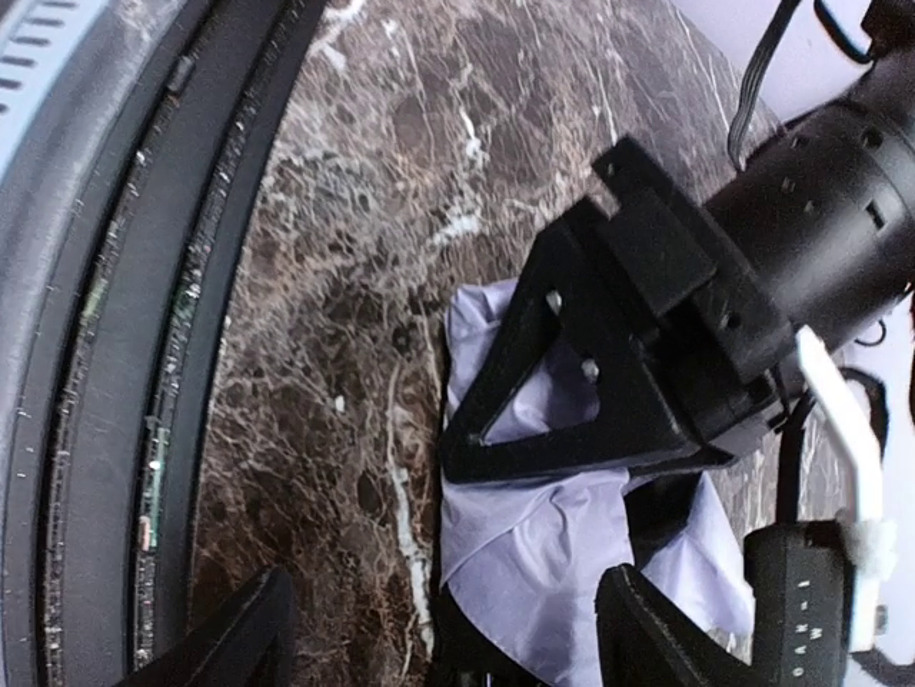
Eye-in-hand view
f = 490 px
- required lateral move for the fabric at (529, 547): Right
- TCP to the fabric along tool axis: 2.4 centimeters
